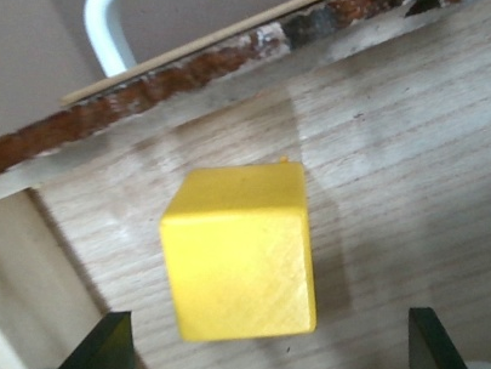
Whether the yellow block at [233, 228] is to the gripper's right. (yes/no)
no

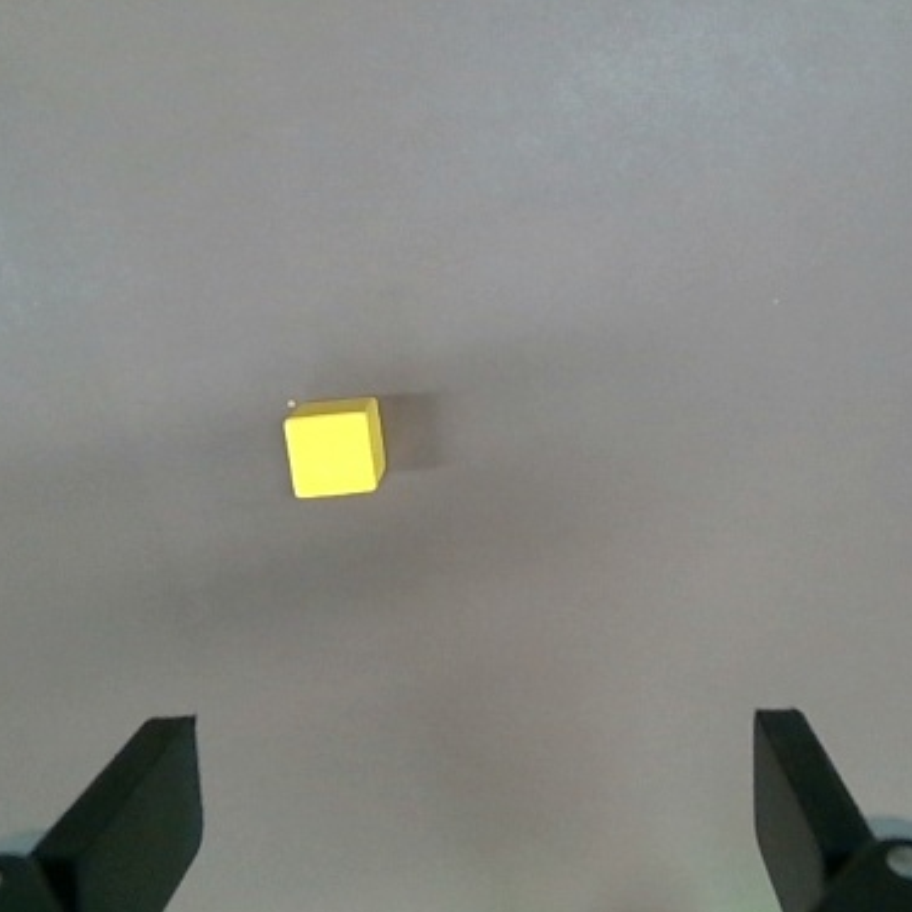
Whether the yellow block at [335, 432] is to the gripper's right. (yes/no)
no

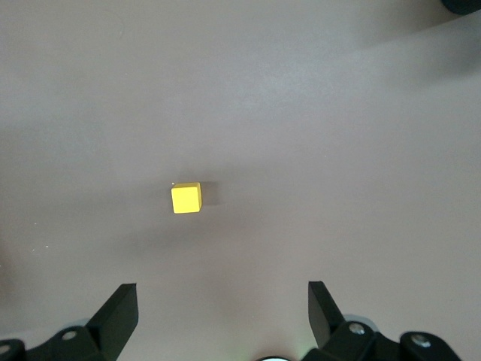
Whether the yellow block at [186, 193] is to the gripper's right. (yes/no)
no

